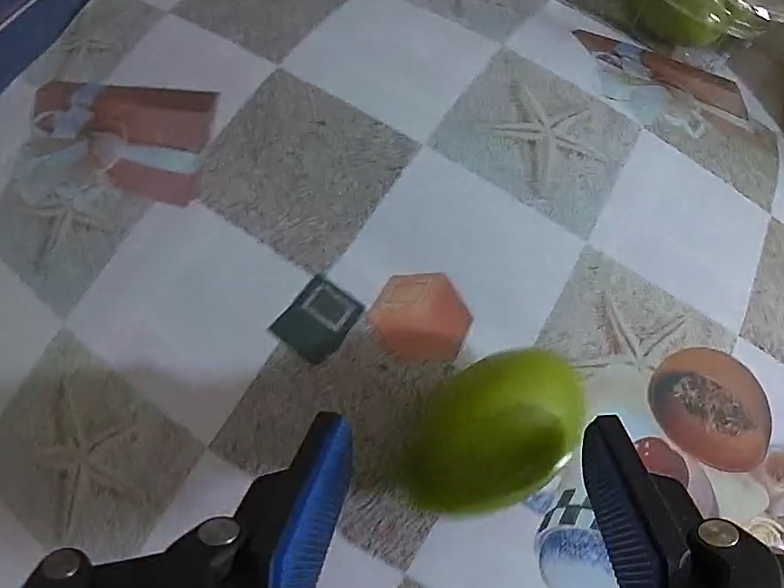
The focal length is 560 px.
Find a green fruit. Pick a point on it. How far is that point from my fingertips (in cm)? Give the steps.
Where the fingertips would meet: pixel (460, 423), depth ≈ 13.1 cm
Green fruit: pixel (505, 419), depth ≈ 12.1 cm
Ahead = object depth − fingertip depth = 12.1 − 13.1 = -1.0 cm
Right of the fingertips ≈ 1.0 cm
Down from the fingertips ≈ -0.3 cm
Straight-line distance = √(ahead² + right² + down²) = √((-1.0)² + 1.0² + (-0.3)²) = 1.4 cm
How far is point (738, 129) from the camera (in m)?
0.23
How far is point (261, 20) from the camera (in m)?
0.21
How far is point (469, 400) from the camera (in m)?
0.12
